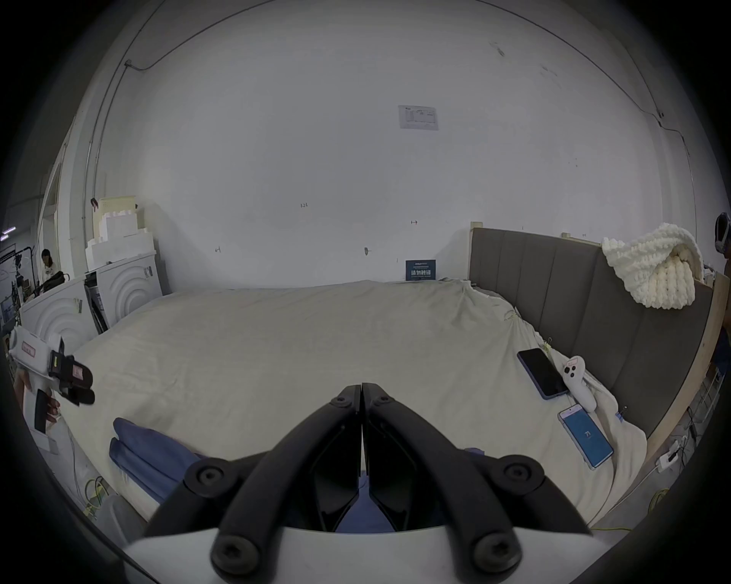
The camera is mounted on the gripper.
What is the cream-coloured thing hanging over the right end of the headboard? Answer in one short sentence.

It is a chunky, knitted-looking item with a bumpy texture.

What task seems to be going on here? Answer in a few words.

Possibly handling blue fabric on a bed

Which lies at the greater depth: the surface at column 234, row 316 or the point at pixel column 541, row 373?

The surface at column 234, row 316.

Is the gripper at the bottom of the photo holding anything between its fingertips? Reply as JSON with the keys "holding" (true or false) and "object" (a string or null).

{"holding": false, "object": null}

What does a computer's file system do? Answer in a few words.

Organises how files are stored and found

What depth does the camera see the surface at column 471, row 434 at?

About 0.292 m.

